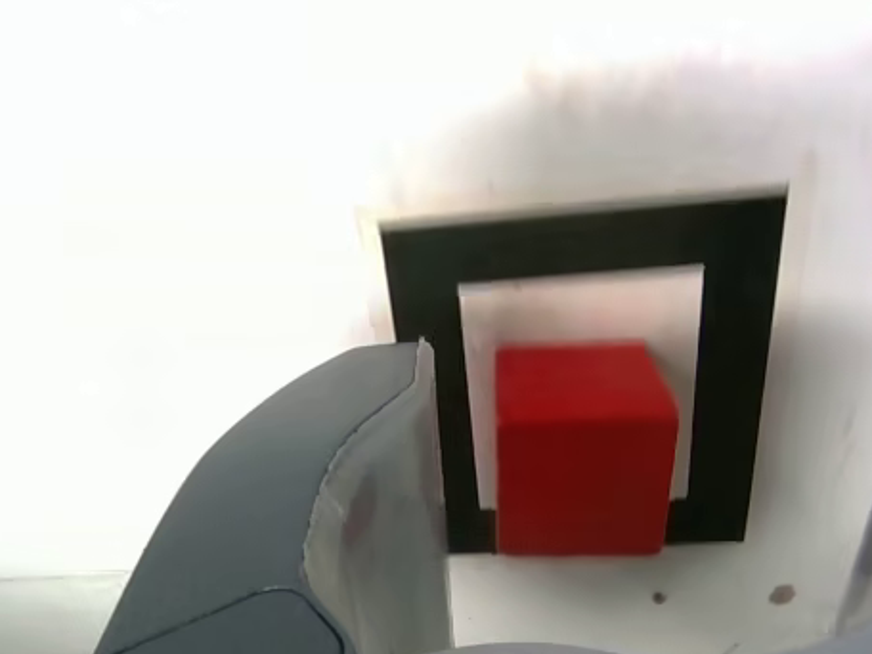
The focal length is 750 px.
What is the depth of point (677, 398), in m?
0.204
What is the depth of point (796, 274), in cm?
18.5
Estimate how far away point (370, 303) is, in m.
0.196
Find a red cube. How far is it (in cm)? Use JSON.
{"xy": [586, 410], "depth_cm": 17.0}
